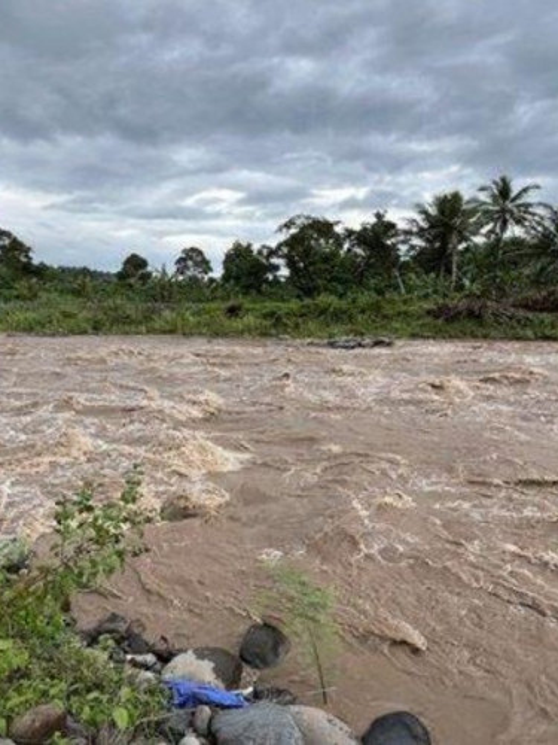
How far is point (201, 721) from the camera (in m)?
3.697
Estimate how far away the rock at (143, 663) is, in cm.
449.2
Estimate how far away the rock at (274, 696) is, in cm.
427.3
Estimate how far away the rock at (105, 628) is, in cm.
492.6
